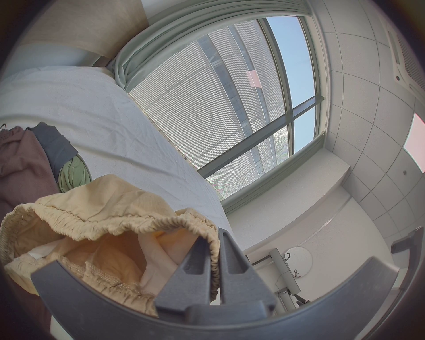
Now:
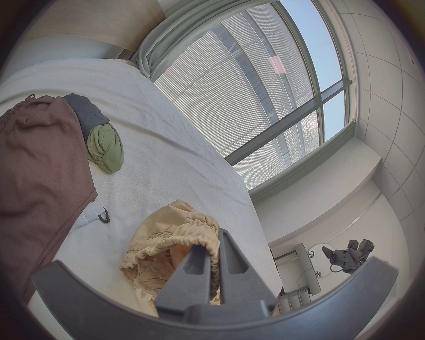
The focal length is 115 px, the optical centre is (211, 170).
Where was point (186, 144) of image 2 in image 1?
[157, 163]
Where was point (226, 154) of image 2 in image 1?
[199, 163]
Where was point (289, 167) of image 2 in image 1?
[261, 176]
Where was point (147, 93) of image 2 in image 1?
[120, 106]
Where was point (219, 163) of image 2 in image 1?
[191, 177]
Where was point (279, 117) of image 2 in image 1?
[252, 128]
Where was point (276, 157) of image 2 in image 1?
[249, 164]
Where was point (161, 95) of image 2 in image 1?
[134, 107]
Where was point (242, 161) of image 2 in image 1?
[216, 171]
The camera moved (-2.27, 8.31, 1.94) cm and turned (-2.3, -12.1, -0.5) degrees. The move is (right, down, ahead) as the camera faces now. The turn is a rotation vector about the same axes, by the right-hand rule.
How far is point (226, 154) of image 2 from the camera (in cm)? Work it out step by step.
Same point in image 1: (199, 163)
Lens distortion: small
Corrected for the turn = (199, 163) rotated by (2.3, 12.1, 0.5) degrees = (223, 158)
Shift in y = 158 − 154 = 4 px, too small to triangulate
Depth ≈ 159.9 cm
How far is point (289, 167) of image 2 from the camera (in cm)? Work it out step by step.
Same point in image 1: (261, 176)
Lens distortion: too large to triangulate
Depth ≈ 167.0 cm
